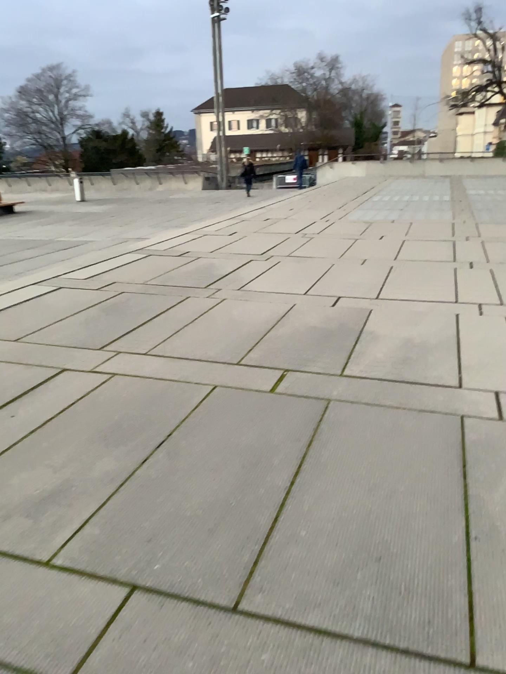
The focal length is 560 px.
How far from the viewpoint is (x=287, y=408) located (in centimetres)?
334

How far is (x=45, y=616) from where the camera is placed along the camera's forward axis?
6.06ft

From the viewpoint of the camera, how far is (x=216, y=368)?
394cm

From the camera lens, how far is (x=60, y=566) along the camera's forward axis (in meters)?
2.06

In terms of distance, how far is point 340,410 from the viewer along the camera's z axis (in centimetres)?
331

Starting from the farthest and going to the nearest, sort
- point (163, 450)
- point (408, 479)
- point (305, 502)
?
1. point (163, 450)
2. point (408, 479)
3. point (305, 502)

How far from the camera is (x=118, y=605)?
189 cm

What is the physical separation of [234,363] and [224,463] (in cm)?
135

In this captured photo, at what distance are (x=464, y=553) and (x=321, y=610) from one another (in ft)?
2.08

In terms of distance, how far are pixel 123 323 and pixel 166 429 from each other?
6.53 ft

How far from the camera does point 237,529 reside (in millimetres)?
2268

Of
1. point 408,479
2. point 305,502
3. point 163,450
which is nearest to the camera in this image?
point 305,502

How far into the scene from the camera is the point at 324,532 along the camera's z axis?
7.37ft

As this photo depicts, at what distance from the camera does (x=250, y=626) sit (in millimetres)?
1802

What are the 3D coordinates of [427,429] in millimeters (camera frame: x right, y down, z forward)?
(961, 547, 3068)

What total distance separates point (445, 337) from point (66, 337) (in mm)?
3069

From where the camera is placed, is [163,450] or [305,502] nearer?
[305,502]

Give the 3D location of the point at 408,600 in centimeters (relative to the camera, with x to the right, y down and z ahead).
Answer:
(53, 92, 190)

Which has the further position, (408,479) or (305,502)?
(408,479)

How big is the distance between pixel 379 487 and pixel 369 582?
612 millimetres

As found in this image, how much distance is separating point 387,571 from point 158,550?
86cm

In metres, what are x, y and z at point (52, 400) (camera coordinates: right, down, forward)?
(-1.24, 0.44, 3.47)
